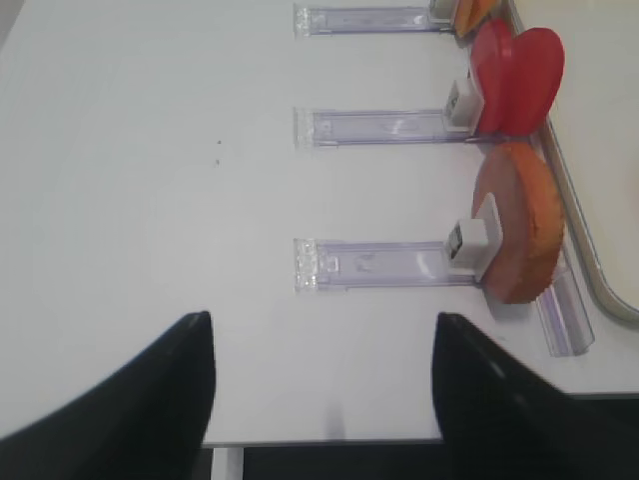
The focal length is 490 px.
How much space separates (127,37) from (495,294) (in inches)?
15.94

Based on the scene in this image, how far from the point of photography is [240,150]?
402mm

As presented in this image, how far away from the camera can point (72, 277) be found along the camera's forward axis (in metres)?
0.34

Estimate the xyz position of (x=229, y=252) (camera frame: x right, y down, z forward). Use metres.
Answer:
(-0.066, 0.025, 0.352)

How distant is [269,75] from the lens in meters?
0.45

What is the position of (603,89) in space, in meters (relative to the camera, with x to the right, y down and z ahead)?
(0.248, -0.112, 0.433)

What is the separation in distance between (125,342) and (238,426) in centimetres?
9.2

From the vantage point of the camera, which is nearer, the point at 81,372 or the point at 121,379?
the point at 121,379

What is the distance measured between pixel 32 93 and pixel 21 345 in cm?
23.3

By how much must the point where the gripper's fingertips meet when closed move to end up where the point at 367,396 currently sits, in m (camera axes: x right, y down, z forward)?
(0.028, 0.081, 0.180)

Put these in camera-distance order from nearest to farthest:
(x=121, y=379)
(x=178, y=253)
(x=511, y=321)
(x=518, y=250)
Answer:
(x=121, y=379) < (x=518, y=250) < (x=511, y=321) < (x=178, y=253)

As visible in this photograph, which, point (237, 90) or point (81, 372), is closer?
point (81, 372)

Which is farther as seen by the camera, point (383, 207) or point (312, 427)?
point (383, 207)

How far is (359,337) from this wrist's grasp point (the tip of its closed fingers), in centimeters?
20.6

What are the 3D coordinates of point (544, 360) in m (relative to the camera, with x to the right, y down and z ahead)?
(0.143, 0.091, 0.314)

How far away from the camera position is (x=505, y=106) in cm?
35.8

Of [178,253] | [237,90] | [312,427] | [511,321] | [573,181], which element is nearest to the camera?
[312,427]

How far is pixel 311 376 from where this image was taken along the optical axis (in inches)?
12.08

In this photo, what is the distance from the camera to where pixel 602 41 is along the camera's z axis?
463mm

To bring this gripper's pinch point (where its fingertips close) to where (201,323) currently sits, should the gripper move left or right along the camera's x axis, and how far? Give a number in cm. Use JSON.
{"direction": "left", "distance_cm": 2.7}

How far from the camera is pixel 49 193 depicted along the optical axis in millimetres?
379

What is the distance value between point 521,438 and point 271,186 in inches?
12.73

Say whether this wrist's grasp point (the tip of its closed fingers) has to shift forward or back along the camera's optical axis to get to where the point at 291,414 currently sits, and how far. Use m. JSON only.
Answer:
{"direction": "forward", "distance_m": 0.174}

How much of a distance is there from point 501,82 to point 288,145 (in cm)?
16.9

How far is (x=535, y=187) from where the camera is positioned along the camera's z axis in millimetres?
261

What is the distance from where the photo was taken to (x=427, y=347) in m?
0.32

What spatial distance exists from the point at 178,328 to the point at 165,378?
19 mm
